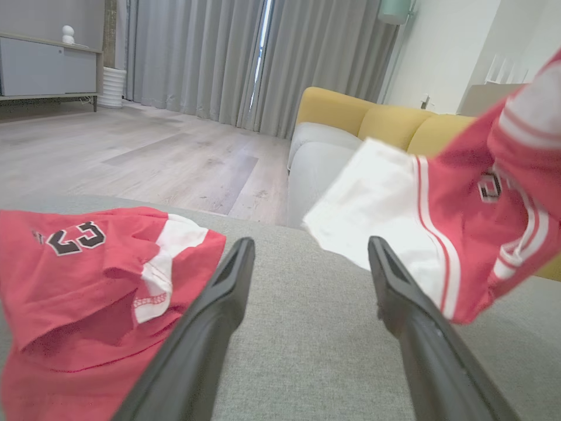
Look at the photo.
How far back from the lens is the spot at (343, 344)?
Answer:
approx. 23cm
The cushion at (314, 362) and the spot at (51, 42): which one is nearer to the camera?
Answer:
the cushion at (314, 362)
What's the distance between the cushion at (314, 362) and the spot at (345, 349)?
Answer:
approx. 3cm
